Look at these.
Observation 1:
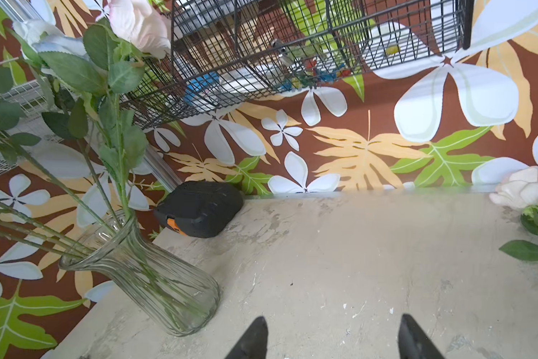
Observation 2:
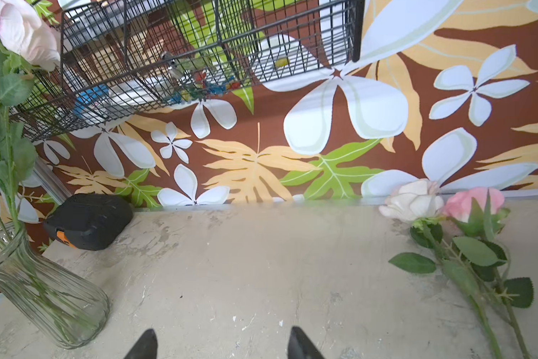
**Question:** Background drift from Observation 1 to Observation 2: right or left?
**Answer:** Left.

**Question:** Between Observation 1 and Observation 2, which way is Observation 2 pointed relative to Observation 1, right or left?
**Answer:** Right.

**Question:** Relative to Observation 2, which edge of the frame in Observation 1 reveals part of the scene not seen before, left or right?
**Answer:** Left.

